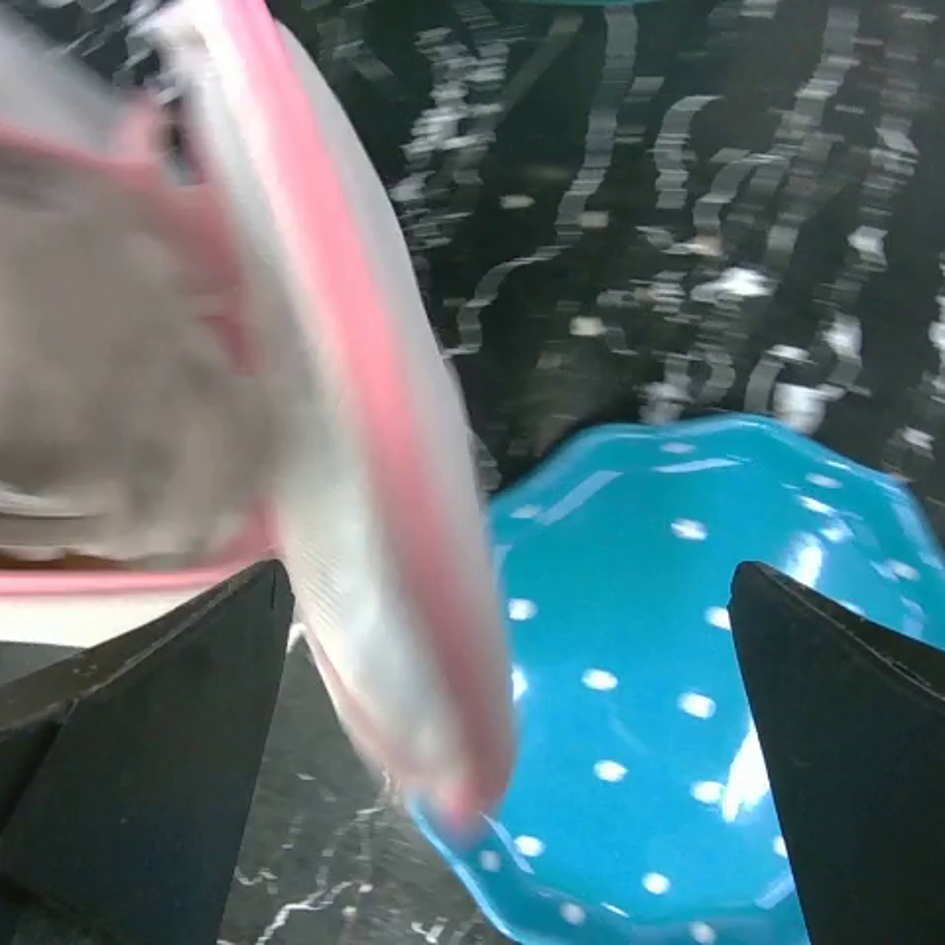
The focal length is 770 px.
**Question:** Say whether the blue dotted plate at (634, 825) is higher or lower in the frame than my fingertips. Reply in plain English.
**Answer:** In the frame, the blue dotted plate at (634, 825) appears lower than the fingertips.

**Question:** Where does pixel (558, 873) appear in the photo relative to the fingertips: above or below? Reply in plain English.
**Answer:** Pixel (558, 873) appears below the fingertips in the photo.

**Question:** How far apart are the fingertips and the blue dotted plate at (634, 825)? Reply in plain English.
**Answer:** Looks like 16.8 centimeters.

